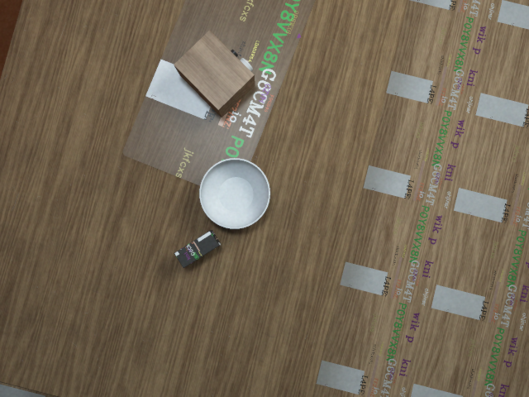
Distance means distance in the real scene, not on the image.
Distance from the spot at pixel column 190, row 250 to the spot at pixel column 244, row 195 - 0.125 m
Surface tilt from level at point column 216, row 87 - 0 degrees
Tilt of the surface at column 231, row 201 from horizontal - 0 degrees
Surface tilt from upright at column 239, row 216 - 57 degrees
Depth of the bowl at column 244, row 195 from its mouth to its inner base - 0.031 m
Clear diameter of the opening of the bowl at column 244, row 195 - 0.108 m
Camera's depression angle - 87 degrees
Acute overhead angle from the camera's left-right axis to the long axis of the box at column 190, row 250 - 32 degrees
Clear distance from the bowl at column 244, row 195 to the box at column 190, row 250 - 0.015 m
